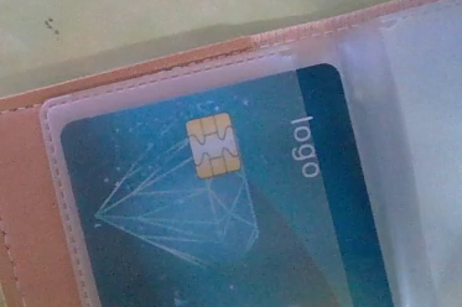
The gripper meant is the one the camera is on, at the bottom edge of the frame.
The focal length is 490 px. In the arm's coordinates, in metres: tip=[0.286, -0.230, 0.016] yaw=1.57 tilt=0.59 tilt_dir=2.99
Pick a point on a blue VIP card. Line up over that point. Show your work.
Blue VIP card: pixel (232, 275)
Where the gripper would land: (176, 303)
Offset right in the image ≈ 0.011 m
Offset up in the image ≈ 0.005 m
Image right, in the arm's axes = (cos(yaw), sin(yaw)) = (cos(1.57), sin(1.57)) = (0.001, 1.000)
Image up, in the arm's axes = (-sin(yaw), cos(yaw)) = (-1.000, 0.001)
Move = offset right · image right + offset up · image up = 0.011 · (0.001, 1.000) + 0.005 · (-1.000, 0.001) = (-0.005, 0.011) m
Goal = tip + move = (0.286, -0.230) + (-0.005, 0.011) = (0.281, -0.219) m
Distance to move = √((-0.005)² + 0.011²) = 0.012 m
Lined up before moving (within 0.02 m)? 0.012 < 0.02, so yes
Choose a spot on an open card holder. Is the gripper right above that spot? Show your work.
Open card holder: pixel (22, 264)
Where the gripper would land: (176, 303)
Offset right in the image ≈ -0.031 m
Offset up in the image ≈ 0.007 m
Image right, in the arm's axes = (cos(yaw), sin(yaw)) = (cos(1.57), sin(1.57)) = (0.001, 1.000)
Image up, in the arm's axes = (-sin(yaw), cos(yaw)) = (-1.000, 0.001)
Move = offset right · image right + offset up · image up = -0.031 · (0.001, 1.000) + 0.007 · (-1.000, 0.001) = (-0.007, -0.031) m
Goal = tip + move = (0.286, -0.230) + (-0.007, -0.031) = (0.279, -0.261) m
Distance to move = √((-0.007)² + (-0.031)²) = 0.032 m
Lined up (within 0.02 m)? 0.032 ≥ 0.02, so no
